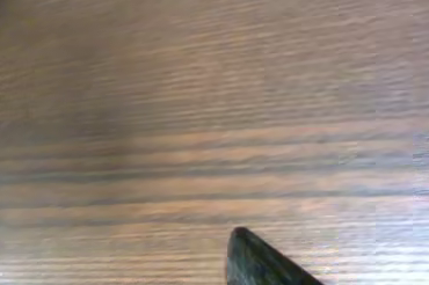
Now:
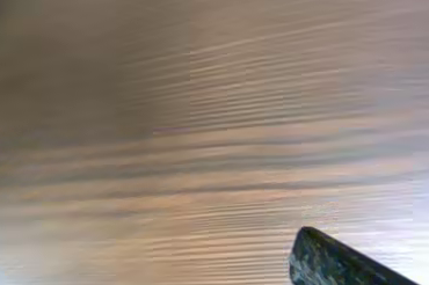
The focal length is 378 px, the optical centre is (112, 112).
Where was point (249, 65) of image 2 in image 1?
[413, 39]
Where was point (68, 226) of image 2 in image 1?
[157, 229]
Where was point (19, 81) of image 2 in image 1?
[99, 46]
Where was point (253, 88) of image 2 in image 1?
[416, 68]
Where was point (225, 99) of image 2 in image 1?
[378, 79]
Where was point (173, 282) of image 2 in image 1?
out of view
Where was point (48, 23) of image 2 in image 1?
out of view
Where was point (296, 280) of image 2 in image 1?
on the gripper
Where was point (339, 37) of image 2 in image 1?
out of view
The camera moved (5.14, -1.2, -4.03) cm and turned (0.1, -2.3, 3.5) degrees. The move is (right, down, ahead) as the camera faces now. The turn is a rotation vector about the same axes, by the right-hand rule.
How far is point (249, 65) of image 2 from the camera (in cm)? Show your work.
Same point in image 1: (413, 39)
Lens distortion: too large to triangulate
Estimated depth ~ 17.4 cm
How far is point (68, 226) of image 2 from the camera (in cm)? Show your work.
Same point in image 1: (157, 229)
Lens distortion: small
Without the rotation = (157, 229) rotated by (-0.1, 2.3, -3.5) degrees = (180, 227)
Disparity in x = 180 - 68 = 112 px
Pixels from centre = 180 - 112 = 68 px
Depth = (focal length * move right - pixels from centre * move ahead) / disparity = (378 * 5.14 - 68 * (-4.03)) / 112 = (1942.92 - (-274.04)) / 112 = 2216.96 / 112 = 19.8 cm
